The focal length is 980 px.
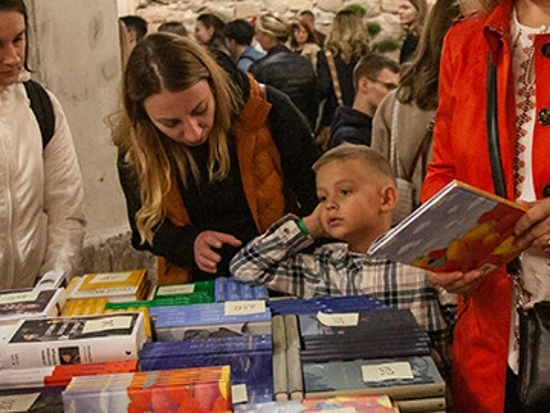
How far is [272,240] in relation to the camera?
3.27 metres

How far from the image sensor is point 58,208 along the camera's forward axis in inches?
158

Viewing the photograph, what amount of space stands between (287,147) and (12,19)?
40.6 inches

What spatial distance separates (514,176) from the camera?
2299 millimetres

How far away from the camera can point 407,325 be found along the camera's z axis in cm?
240

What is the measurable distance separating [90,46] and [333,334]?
144 inches

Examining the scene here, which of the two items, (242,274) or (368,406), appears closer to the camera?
(368,406)

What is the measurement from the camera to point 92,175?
5.79 meters

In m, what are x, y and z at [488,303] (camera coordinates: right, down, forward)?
(0.53, 0.24, 2.39)

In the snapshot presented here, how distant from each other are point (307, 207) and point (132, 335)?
1583mm

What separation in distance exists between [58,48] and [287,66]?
2.81 metres

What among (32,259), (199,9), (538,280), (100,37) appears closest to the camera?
(538,280)

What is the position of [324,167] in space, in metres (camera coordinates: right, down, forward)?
(0.18, -0.14, 3.46)

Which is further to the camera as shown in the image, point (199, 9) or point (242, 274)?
point (199, 9)

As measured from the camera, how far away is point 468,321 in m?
2.44

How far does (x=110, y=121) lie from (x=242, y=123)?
80cm

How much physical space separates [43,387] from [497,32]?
1.32 metres

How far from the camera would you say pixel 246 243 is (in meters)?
3.59

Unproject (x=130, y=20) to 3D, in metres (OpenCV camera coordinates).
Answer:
(-1.41, -1.86, 10.45)

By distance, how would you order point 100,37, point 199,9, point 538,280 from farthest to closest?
point 199,9, point 100,37, point 538,280

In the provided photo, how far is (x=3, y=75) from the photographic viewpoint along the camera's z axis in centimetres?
369

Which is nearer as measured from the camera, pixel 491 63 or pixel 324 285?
pixel 491 63

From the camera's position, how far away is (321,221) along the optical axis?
3360 millimetres
